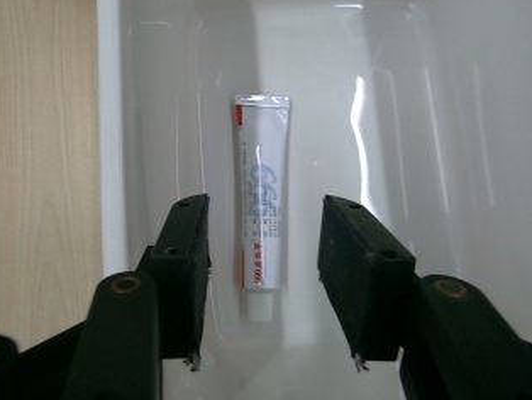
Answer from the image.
Roughly how long would you say the white toothpaste tube is? [inches] Return JSON.
Answer:
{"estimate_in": 5.5}
Estimate how far from the lens the white plastic bin is. [inches] Return JSON.
Answer:
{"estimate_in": 9.4}
open gripper how much for the white toothpaste tube? [inches] Return JSON.
Answer:
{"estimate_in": 1.0}
what is distance of the white toothpaste tube to the camera
[inches] Return JSON.
Answer:
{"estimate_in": 8.7}
